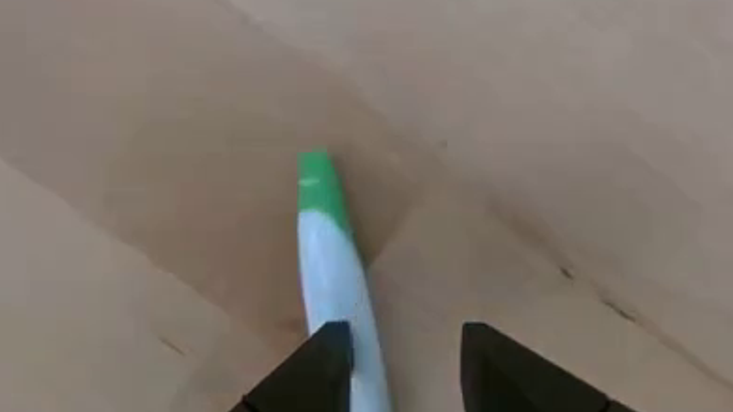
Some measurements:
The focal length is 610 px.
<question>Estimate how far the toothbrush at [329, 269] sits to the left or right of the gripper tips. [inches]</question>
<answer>The TCP must translate sideways to align with the toothbrush at [329, 269], by 0.6 inches to the left.</answer>
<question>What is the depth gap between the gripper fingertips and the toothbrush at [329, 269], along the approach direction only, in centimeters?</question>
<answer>For the fingertips to be even with the toothbrush at [329, 269], the arm must advance 0.6 centimeters.</answer>
